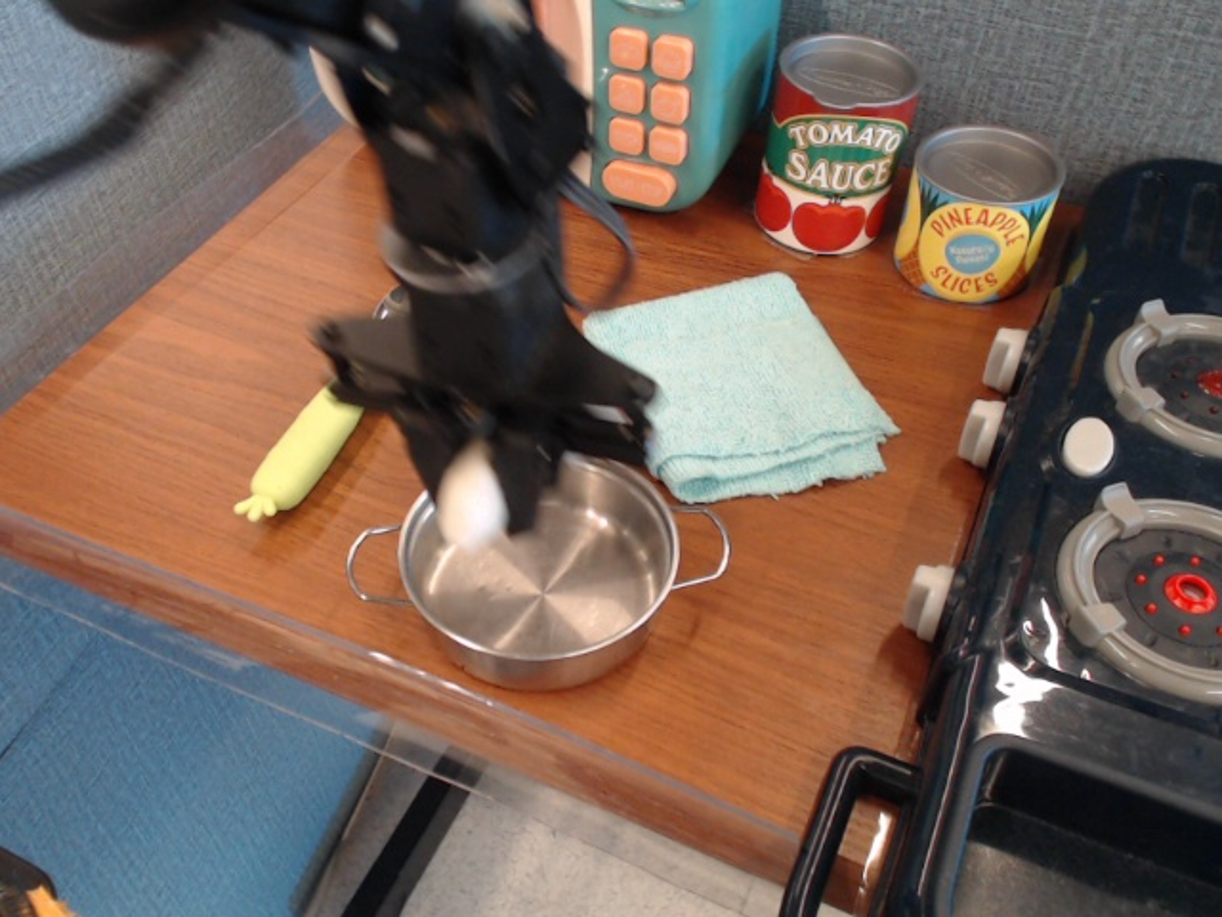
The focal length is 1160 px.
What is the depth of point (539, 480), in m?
0.337
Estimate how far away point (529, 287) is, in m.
0.310
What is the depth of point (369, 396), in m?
0.347
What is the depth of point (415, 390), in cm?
33.7
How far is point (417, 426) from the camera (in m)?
0.335
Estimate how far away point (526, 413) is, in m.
0.330
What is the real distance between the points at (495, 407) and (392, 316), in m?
0.040
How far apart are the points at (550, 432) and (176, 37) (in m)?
0.175
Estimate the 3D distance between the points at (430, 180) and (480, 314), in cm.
4.0
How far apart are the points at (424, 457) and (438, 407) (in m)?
0.017
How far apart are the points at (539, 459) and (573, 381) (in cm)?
2.6
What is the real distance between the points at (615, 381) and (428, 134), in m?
0.089
